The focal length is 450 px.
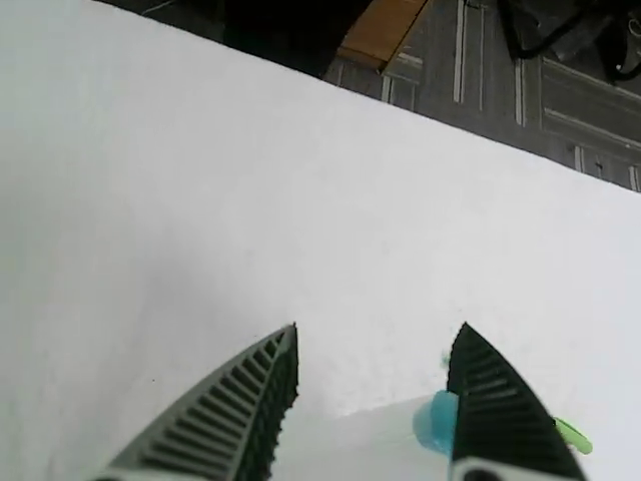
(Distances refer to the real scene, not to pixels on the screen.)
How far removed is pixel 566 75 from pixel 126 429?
6.145ft

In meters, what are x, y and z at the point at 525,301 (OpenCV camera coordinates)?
(0.182, 0.052, 0.405)

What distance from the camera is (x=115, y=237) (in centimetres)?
32.5

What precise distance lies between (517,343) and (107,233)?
13.32 inches

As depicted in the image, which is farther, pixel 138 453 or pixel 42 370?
pixel 42 370

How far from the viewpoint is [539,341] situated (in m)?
0.395

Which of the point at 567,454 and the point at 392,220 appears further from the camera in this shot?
the point at 392,220

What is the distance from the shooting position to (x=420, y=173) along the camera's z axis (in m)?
0.423

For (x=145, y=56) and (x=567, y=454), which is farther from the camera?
(x=145, y=56)

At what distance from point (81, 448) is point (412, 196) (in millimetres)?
313

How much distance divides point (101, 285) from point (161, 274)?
0.039 m

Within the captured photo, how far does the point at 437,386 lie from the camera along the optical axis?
0.353 metres

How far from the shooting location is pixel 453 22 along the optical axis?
63.79 inches

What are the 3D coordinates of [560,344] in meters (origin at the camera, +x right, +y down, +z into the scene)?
(0.210, 0.089, 0.399)

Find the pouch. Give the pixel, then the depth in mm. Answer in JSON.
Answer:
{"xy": [385, 448], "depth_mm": 326}

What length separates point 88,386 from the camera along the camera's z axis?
0.946ft

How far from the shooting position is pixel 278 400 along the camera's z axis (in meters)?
0.114

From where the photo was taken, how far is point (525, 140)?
1486 millimetres
